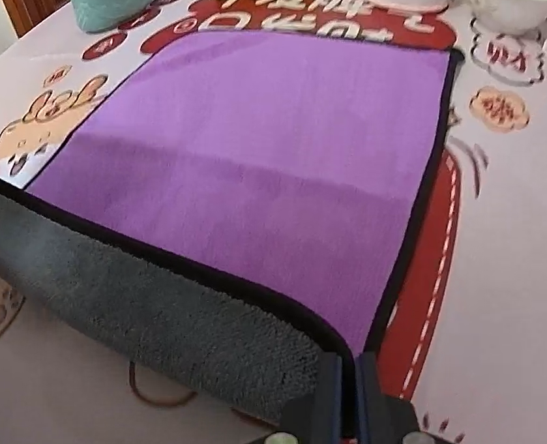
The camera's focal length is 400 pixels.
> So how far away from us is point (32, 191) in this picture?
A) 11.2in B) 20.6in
A
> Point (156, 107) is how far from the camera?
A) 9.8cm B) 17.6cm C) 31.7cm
C
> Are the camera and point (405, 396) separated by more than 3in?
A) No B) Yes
B
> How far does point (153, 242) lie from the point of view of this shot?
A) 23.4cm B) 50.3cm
A
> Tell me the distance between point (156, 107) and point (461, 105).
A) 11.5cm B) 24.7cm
B
